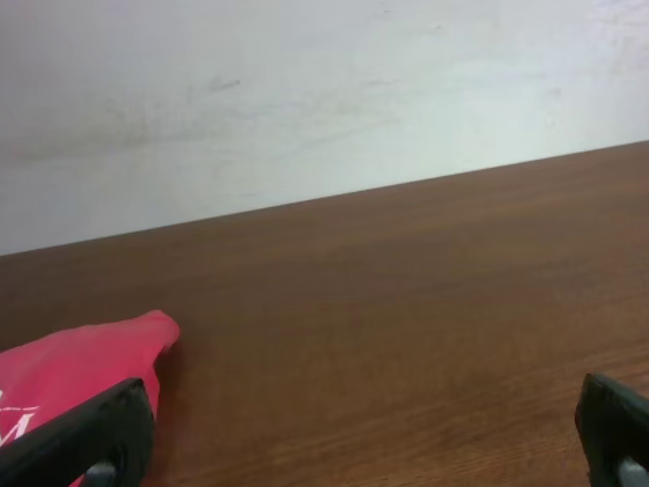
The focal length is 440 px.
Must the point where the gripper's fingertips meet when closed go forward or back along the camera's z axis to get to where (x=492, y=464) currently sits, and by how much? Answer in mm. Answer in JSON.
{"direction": "forward", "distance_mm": 155}

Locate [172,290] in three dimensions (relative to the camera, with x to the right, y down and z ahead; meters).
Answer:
(-0.159, 0.049, 0.479)

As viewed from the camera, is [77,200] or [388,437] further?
[77,200]

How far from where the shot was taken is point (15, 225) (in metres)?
0.608

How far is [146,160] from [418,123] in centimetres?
36.1

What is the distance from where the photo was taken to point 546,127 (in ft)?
2.029

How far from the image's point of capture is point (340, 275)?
45.3cm

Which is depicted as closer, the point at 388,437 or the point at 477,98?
the point at 388,437

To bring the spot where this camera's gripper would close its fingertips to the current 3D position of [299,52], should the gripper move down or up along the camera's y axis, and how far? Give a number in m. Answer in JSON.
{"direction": "up", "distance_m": 0.268}

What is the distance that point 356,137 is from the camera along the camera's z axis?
23.54 inches

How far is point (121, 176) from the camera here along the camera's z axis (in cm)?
59.2

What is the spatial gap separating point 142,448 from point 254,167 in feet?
1.741

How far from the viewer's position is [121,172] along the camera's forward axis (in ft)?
1.933

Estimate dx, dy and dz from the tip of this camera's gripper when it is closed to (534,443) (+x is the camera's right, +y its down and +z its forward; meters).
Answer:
(0.121, 0.089, 0.161)

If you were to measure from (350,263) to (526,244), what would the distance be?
18.8cm

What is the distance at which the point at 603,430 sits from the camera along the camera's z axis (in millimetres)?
80

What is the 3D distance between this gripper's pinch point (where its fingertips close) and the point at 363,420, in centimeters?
21.9

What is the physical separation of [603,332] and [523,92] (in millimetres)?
394

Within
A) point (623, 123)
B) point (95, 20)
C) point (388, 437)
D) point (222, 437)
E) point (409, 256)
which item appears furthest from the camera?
point (623, 123)

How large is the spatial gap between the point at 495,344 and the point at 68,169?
0.545 meters

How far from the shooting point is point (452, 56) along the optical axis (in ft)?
1.838

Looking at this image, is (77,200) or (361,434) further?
(77,200)

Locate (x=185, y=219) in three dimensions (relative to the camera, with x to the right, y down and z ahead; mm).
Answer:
(-190, -33, 629)

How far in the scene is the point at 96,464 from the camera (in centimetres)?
8.2

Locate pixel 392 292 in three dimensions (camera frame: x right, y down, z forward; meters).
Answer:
(0.065, 0.047, 0.413)

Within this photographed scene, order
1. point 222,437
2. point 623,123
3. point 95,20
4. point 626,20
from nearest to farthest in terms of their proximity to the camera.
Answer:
point 222,437
point 95,20
point 626,20
point 623,123
